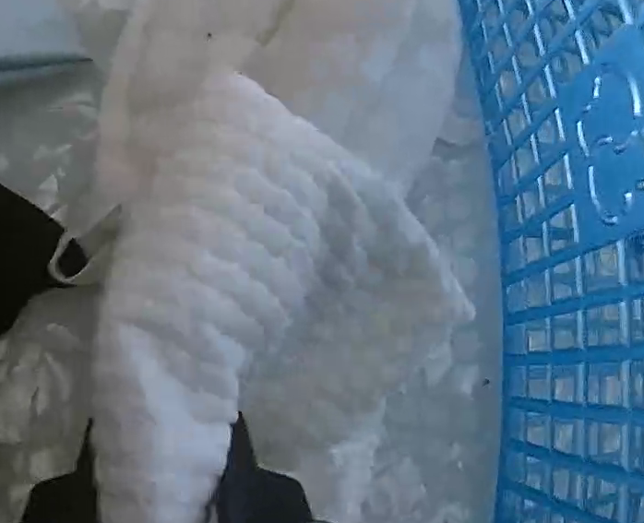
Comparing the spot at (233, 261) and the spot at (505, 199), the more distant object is the spot at (505, 199).
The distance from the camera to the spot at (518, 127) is 5.8in.
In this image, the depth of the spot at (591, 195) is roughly 4.2in.
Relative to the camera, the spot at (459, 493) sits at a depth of 5.2in.
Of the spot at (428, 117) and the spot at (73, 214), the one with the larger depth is the spot at (428, 117).
